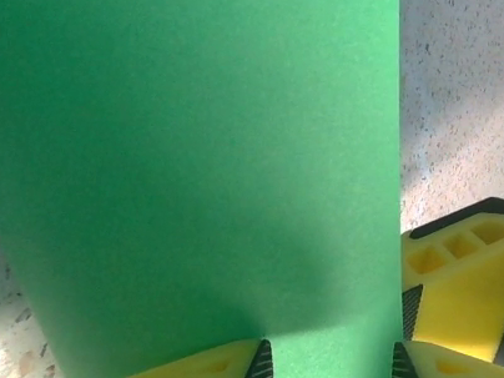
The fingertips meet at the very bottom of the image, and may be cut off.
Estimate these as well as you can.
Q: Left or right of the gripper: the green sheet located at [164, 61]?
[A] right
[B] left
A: B
